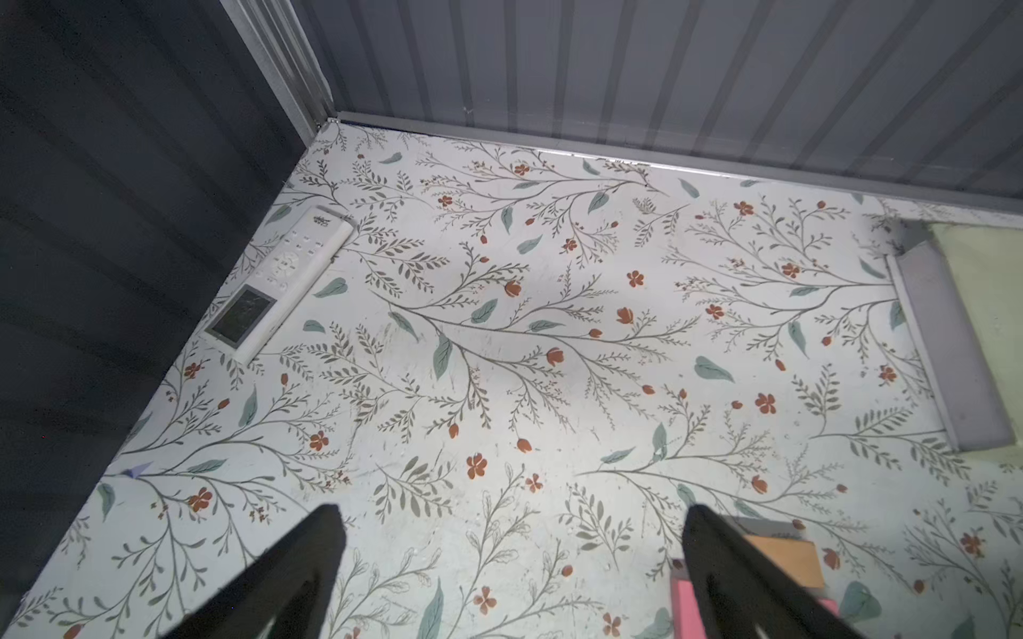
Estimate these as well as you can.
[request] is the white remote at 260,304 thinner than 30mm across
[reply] No
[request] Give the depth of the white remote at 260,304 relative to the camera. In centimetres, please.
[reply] Roughly 32.1cm from the viewpoint.
